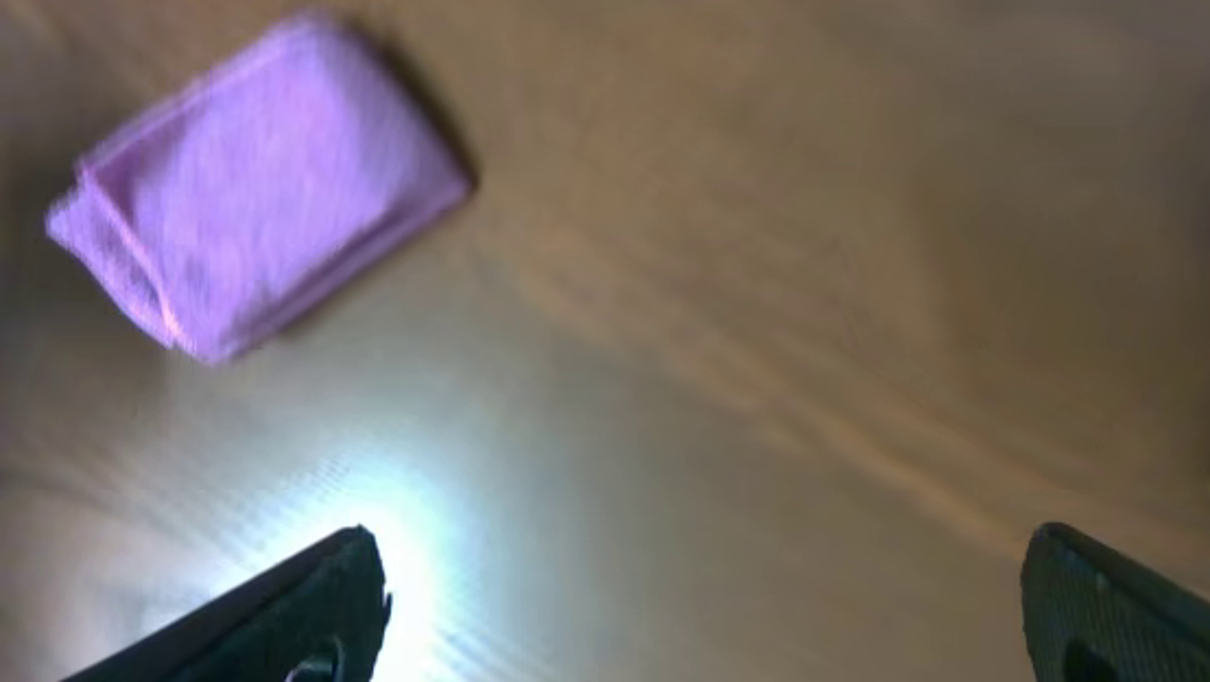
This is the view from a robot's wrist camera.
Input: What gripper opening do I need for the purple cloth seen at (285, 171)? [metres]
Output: Approximately 0.108 metres.
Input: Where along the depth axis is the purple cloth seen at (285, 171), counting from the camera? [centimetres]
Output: Approximately 31.2 centimetres.
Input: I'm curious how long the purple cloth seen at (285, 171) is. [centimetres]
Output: Approximately 15.7 centimetres.
